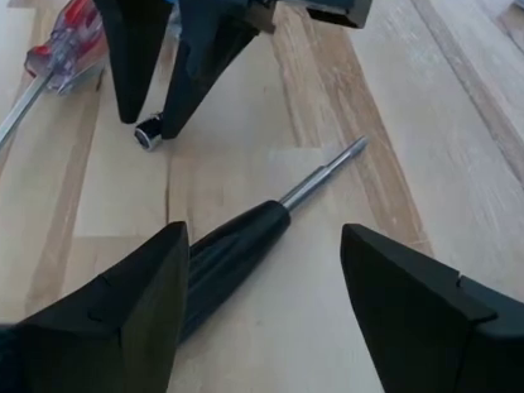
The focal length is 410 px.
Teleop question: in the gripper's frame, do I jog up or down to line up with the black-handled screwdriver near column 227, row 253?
Down
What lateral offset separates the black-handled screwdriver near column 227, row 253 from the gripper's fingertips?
Left: 11 millimeters
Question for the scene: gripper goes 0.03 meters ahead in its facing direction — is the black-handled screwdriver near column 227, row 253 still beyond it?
Yes
